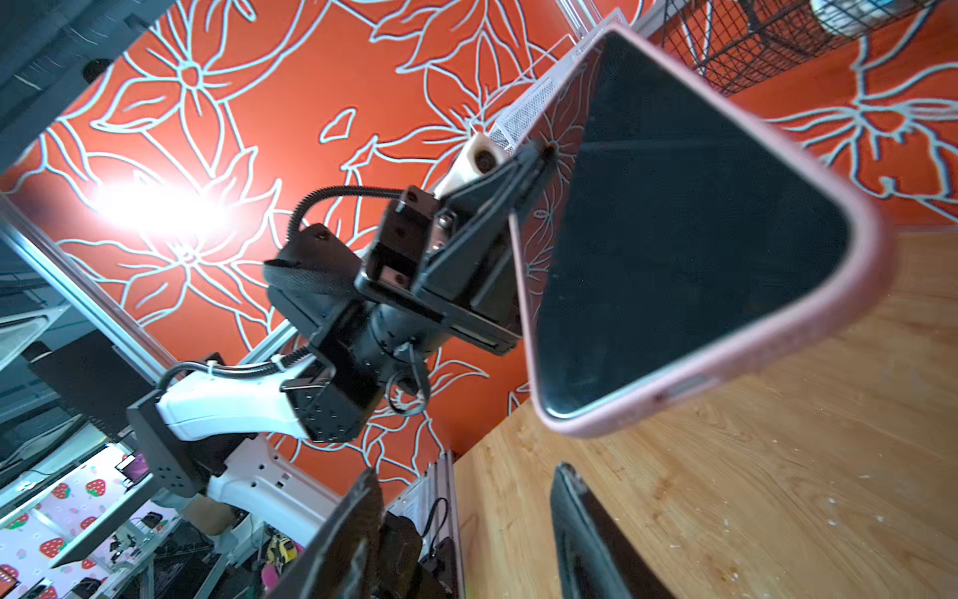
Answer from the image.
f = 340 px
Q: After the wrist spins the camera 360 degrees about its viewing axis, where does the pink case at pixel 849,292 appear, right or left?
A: right
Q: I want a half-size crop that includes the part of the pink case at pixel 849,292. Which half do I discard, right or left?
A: left
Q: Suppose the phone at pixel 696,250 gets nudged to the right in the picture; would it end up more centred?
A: no
